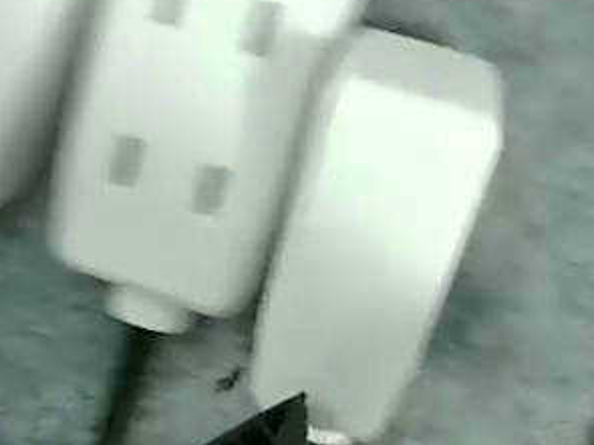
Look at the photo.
(1) How distant is point (13, 329) from point (431, 57)?
(a) 7 cm
(b) 3 cm
(c) 14 cm
(d) 2 cm
Solution: a
(2) So how far away from us is point (431, 57) in this picture?
(a) 10 cm
(b) 17 cm
Solution: a
(3) Camera distance of point (548, 202)?
(a) 19 cm
(b) 34 cm
(c) 11 cm
(d) 6 cm
Solution: c
(4) I want to know how far point (423, 77) is from the camera.
(a) 10 cm
(b) 22 cm
Solution: a
